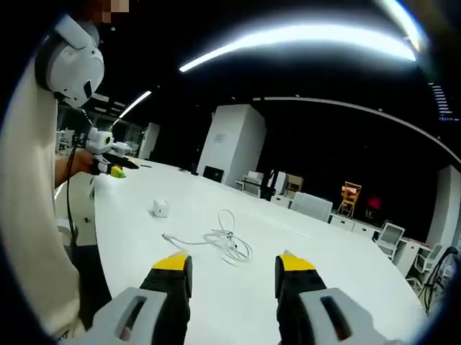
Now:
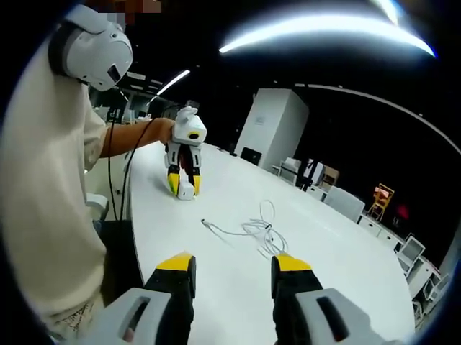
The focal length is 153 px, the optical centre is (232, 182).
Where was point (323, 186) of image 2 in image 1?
[289, 194]
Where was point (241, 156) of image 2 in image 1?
[203, 175]
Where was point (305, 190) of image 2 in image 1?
[269, 200]
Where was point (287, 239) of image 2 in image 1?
[250, 245]
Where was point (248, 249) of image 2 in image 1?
[210, 257]
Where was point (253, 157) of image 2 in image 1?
[215, 175]
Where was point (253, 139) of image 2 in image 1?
[214, 157]
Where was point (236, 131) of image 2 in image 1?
[197, 150]
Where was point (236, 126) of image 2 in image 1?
[196, 146]
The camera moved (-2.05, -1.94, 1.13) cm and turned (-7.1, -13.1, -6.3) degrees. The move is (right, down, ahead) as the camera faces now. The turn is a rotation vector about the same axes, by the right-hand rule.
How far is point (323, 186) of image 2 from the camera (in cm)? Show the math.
Match in image 1: (289, 194)
Lens distortion: too large to triangulate
Depth by eye ≈ 268.4 cm
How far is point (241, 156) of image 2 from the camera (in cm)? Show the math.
Match in image 1: (203, 175)
Lens distortion: small
Corrected for the turn = (203, 175) rotated by (7.1, 13.1, 6.3) degrees = (240, 155)
Shift in x = 240 − 241 = -1 px, too small to triangulate
Depth by eye ≈ 315.4 cm
